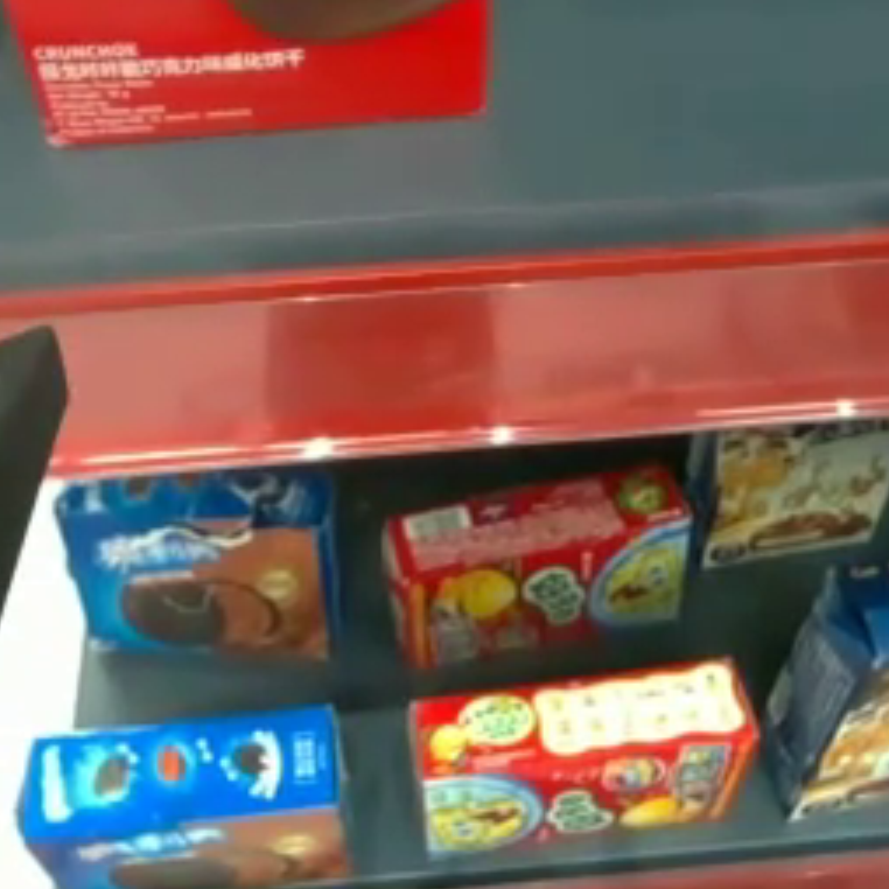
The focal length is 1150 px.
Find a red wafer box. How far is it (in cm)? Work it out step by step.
Pixel: (582, 757)
Endpoints: (421, 780), (757, 733)
Size in pixels = √((757 - 421)² + (780 - 733)²) = 339 px
Actual size ≈ 12.2 cm
Depth = focal length × actual size / size in pixels = 1150 × 12.2 / 339 = 41.4 cm
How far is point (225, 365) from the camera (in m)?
0.205
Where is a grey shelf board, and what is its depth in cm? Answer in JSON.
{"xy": [841, 40], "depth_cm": 23.9}
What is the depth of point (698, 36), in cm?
23.9
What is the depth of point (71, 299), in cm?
19.8
